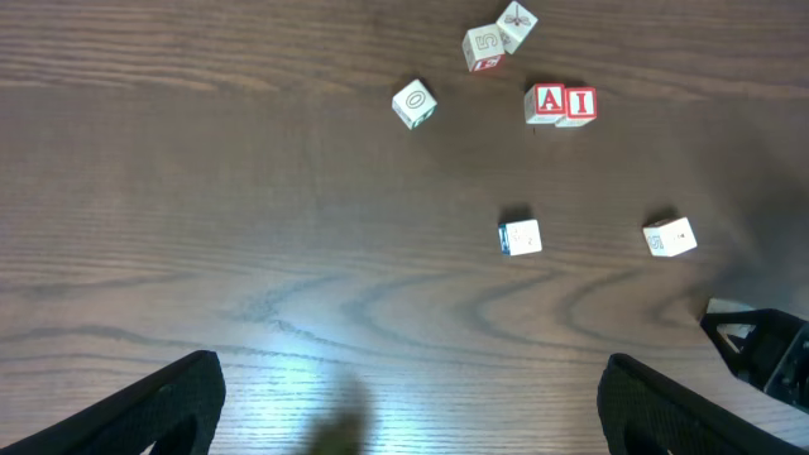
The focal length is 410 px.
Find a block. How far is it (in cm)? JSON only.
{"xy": [413, 101], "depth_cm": 38.1}
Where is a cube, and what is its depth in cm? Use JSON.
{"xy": [670, 234], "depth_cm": 39.3}
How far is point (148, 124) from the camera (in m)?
0.395
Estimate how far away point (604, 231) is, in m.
0.419
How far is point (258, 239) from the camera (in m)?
0.399
